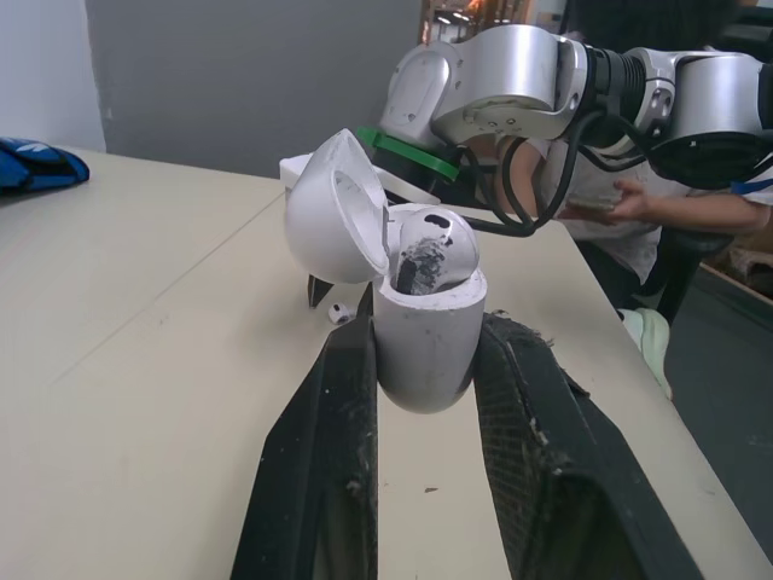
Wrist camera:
Q: What is the depth value of the white earbud at <439, 244>, in cm? A rough figure will do. Tell me briefly.
A: Its depth is about 8 centimetres.
